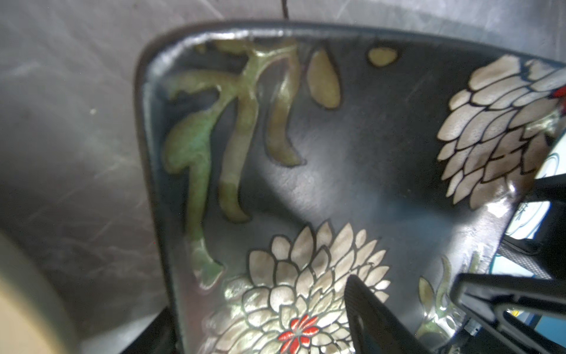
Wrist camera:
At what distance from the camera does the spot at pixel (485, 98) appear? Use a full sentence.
The spot at pixel (485, 98) has a depth from the camera of 9.4 centimeters.
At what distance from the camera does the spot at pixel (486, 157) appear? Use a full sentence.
Relative to the camera, the spot at pixel (486, 157) sits at a depth of 11.6 centimeters.
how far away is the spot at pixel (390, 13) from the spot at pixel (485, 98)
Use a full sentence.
As the crow flies, the spot at pixel (485, 98) to the spot at pixel (390, 13) is 6.1 centimeters.
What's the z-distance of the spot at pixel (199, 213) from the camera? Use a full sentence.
The spot at pixel (199, 213) has a depth from the camera of 7.1 centimeters.
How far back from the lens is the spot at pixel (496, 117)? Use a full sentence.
In this image, the depth of the spot at pixel (496, 117) is roughly 10.2 centimeters.
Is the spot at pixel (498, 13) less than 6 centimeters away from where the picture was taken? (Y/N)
N
